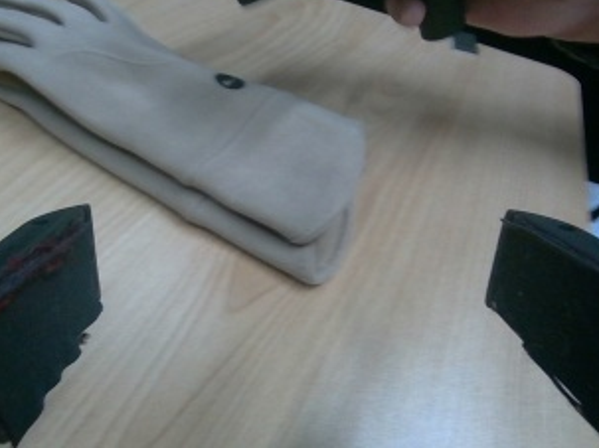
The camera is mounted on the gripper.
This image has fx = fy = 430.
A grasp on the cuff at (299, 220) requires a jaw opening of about 5.6 cm.
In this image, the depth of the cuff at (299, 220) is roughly 16.5 cm.
